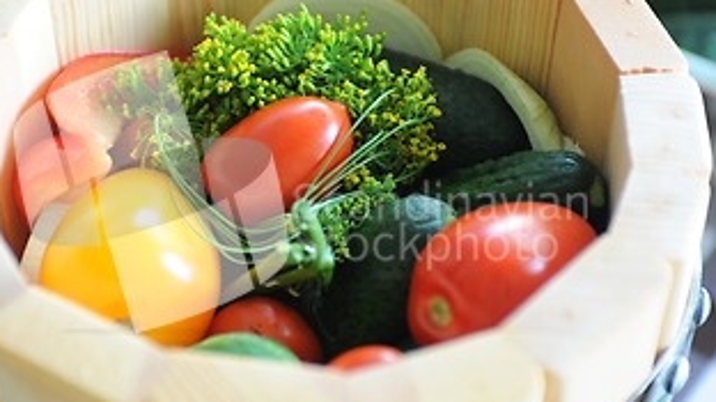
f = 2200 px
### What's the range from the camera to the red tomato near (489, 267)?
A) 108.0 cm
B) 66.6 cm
B

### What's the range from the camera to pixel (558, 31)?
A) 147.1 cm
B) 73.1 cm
B

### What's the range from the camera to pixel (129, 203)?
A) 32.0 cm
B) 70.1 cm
B

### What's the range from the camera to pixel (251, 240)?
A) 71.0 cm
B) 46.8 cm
A

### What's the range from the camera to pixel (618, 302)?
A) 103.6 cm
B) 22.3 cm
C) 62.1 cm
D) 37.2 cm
C

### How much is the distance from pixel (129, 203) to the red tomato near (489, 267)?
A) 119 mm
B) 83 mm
A

